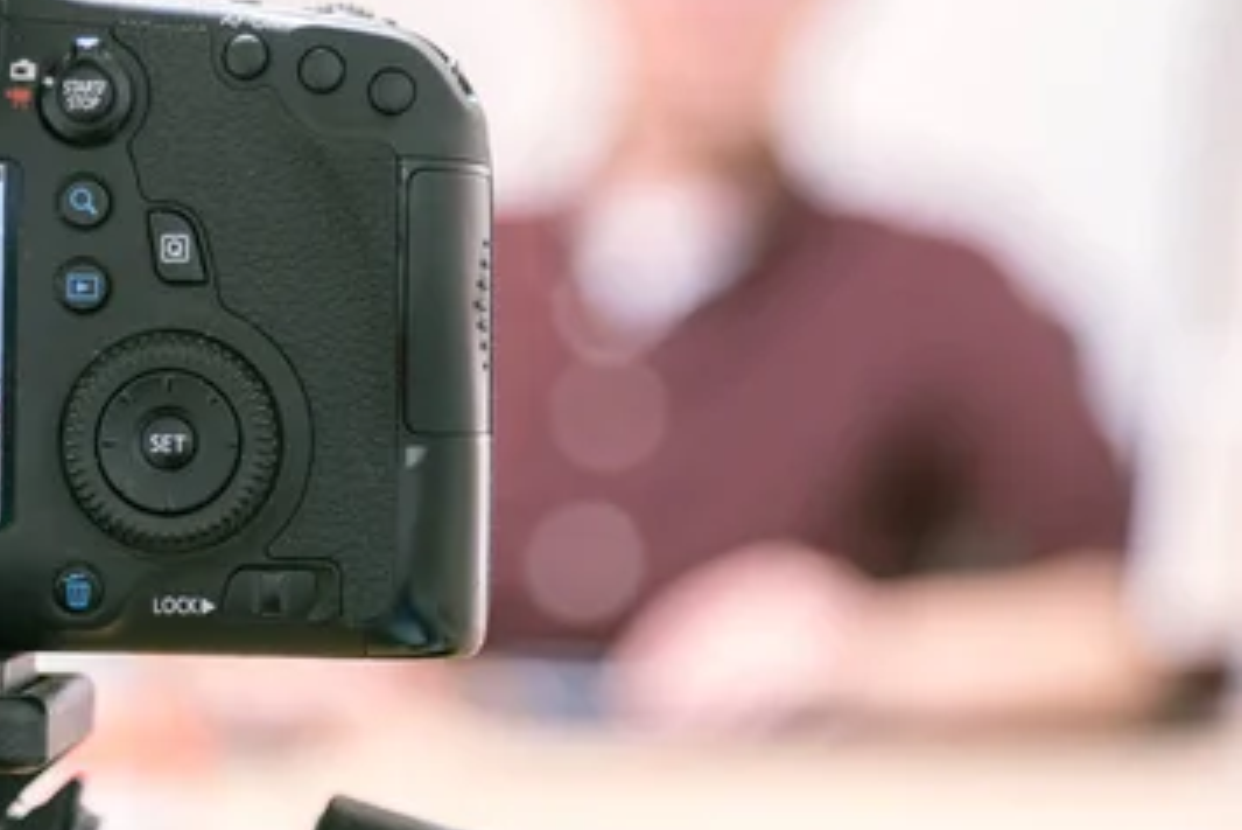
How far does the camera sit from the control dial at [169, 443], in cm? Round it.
It's about 55 cm away.
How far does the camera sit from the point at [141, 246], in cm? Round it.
It's about 55 cm away.
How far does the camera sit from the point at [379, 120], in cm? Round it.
It's about 55 cm away.
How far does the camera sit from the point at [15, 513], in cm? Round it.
It's about 55 cm away.
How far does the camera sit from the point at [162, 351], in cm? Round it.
It's about 55 cm away.
